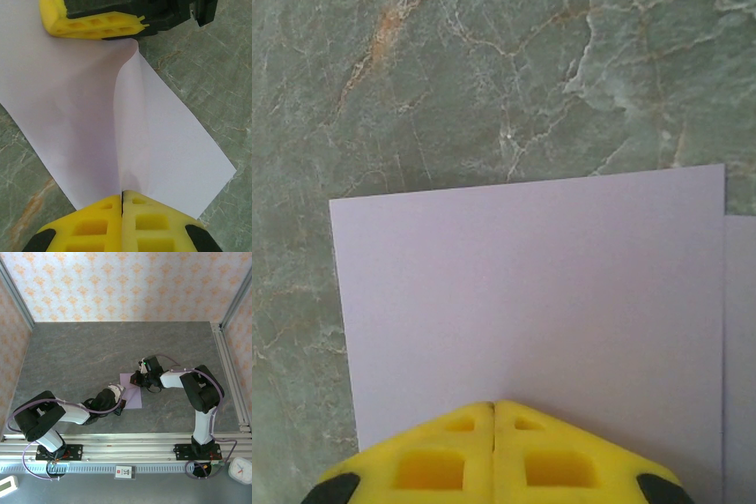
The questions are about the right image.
(1) How far does pixel [626, 91] lie from the point of view of this shot? Answer in a sentence.
Solution: The camera's distance to pixel [626, 91] comes out to 7.3 centimeters.
(2) does the camera sit more than 4 centimeters from the sheet at [527, 294]
Return a boolean.
Solution: true
(3) Guess how far pixel [654, 313] is from the lens. Answer in a sentence.
Solution: The image puts pixel [654, 313] at a depth of 7.1 centimeters.
(4) Checking: how far is pixel [704, 318] from my camera right now? Answer in a sentence.
Solution: In camera coordinates, pixel [704, 318] has a depth of 6.6 centimeters.
(5) Could you estimate how far pixel [501, 70] is from the camera? Answer in a sentence.
Solution: The distance from the camera to pixel [501, 70] is 9.0 centimeters.
(6) the depth at pixel [734, 148]? Answer in a sentence.
Solution: From the look of it, pixel [734, 148] is 6.3 centimeters from the camera.
(7) Range to pixel [637, 7]? Answer in a sentence.
Solution: The image puts pixel [637, 7] at a depth of 7.0 centimeters.
(8) How far is pixel [626, 91] located from the sheet at [527, 294]? Answer in a sentence.
Solution: Measured point to point, pixel [626, 91] and the sheet at [527, 294] are 4.0 centimeters apart.
